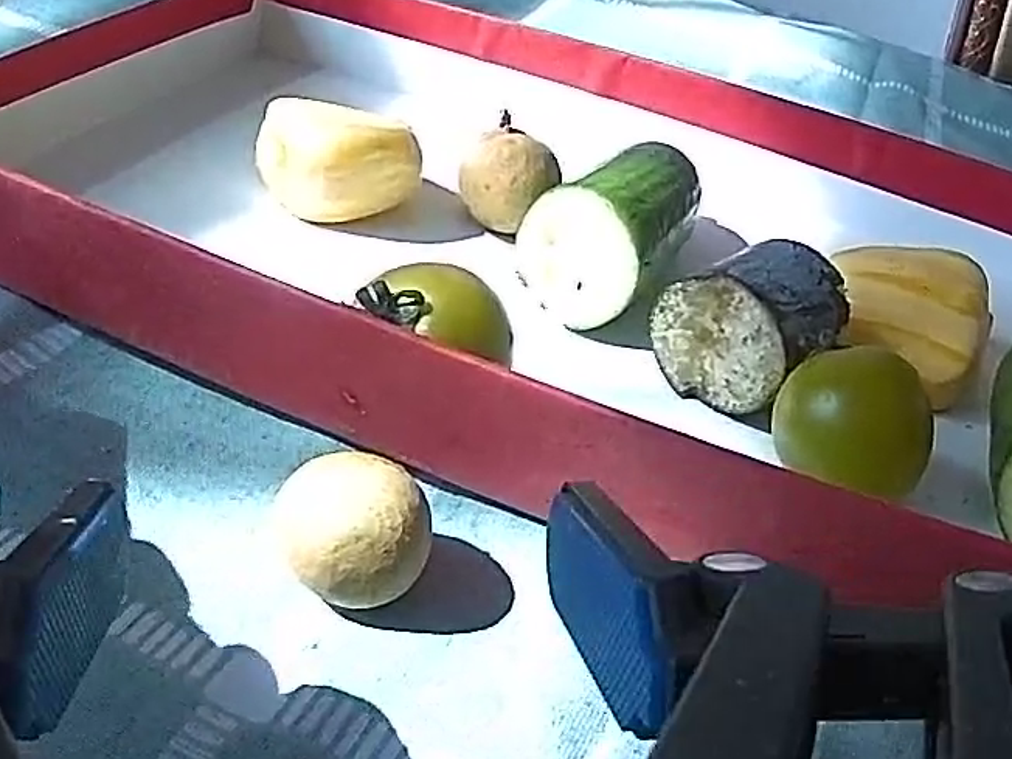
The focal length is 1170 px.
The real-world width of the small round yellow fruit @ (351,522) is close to 3 cm.
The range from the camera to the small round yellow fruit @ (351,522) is 19 cm.
